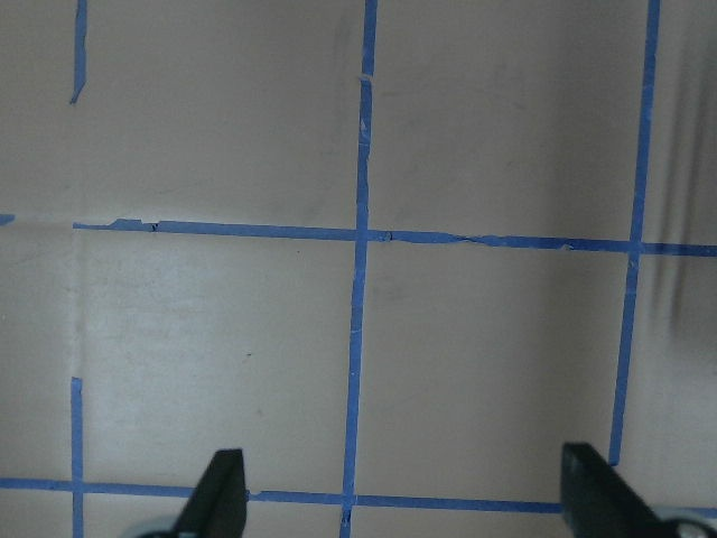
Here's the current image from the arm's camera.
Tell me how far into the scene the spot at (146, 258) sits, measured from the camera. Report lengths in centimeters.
approximately 45.0 centimeters

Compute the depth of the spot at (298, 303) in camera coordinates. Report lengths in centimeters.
approximately 45.4 centimeters

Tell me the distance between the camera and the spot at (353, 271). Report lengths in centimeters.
approximately 45.1 centimeters

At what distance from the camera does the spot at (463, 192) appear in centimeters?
approximately 44.5 centimeters

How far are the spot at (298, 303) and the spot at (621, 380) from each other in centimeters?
approximately 29.2 centimeters

